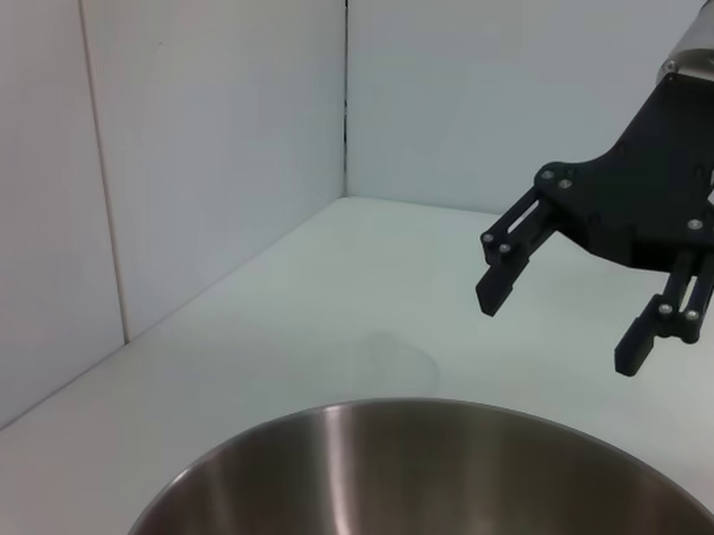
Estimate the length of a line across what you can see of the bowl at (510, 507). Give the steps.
Actual size ≈ 21.7 cm
Opposite edges: (141, 516), (713, 516)
Apparent size = 713 − 141 = 572 px
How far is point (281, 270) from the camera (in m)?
0.728
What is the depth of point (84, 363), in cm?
56.4
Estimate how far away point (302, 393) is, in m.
0.543
